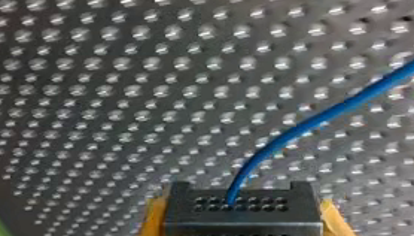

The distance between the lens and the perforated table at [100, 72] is 29.0 centimetres.
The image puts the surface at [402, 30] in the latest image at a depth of 22.0 centimetres.
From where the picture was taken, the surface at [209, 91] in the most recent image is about 27.6 centimetres away.
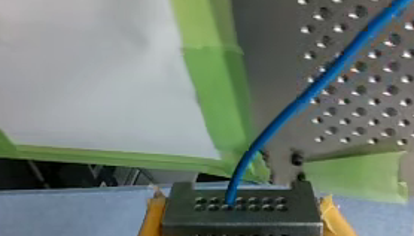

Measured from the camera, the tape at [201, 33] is 30.7 centimetres away.
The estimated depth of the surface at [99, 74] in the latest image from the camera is 37.2 centimetres.
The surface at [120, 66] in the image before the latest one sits 28.3 centimetres from the camera.
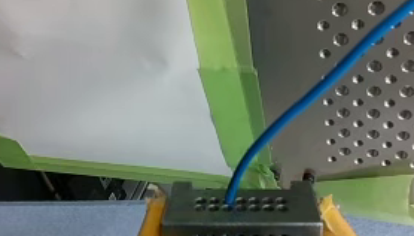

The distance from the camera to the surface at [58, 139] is 46.4 centimetres.
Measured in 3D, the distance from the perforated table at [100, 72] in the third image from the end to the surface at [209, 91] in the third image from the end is 7.1 centimetres.
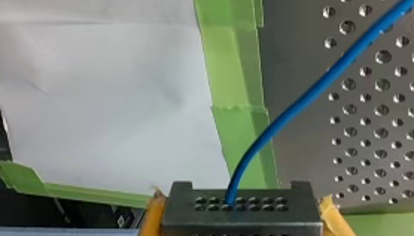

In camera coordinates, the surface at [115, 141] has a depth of 41.5 centimetres.
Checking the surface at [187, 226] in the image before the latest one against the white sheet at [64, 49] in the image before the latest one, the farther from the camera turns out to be the white sheet at [64, 49] in the image before the latest one.
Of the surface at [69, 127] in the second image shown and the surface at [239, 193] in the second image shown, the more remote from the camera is the surface at [69, 127] in the second image shown.
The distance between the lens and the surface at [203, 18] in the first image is 24.6 centimetres.
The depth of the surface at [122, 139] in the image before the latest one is 42.4 centimetres.
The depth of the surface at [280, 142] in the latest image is 33.8 centimetres.
